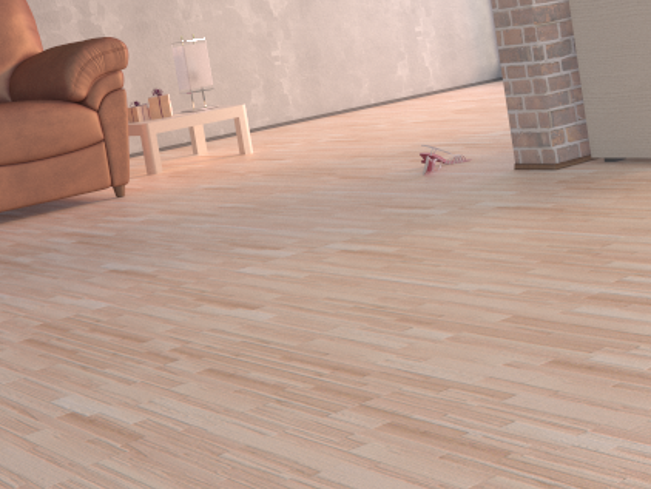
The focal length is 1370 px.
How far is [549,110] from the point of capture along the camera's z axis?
436 centimetres

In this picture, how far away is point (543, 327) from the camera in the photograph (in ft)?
8.02

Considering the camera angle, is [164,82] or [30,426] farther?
[164,82]

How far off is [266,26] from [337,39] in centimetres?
49

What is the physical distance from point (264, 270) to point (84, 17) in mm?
4244

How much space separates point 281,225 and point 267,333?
142 centimetres

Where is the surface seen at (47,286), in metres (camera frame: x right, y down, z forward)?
(-0.75, 0.11, 3.81)

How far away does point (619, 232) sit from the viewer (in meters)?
3.19

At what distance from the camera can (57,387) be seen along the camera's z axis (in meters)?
2.64

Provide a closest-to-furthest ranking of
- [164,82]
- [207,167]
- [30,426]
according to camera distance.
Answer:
[30,426] < [207,167] < [164,82]

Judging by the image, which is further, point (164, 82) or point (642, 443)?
point (164, 82)

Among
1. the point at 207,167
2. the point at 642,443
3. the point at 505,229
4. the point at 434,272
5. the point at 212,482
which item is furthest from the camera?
the point at 207,167

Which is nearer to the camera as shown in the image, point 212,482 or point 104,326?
point 212,482

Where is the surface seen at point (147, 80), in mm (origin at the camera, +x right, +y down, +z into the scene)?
(-975, -902, 7580)

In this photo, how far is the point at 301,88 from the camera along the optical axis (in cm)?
810

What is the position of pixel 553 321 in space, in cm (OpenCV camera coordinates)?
(41, 14, 248)

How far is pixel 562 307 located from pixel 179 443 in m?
0.80

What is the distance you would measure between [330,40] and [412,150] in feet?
8.91

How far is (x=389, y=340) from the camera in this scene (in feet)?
8.38

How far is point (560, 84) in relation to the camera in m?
4.38

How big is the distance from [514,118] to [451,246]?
48.7 inches

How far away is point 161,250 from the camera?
13.4 ft

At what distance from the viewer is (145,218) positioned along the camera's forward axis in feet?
16.0
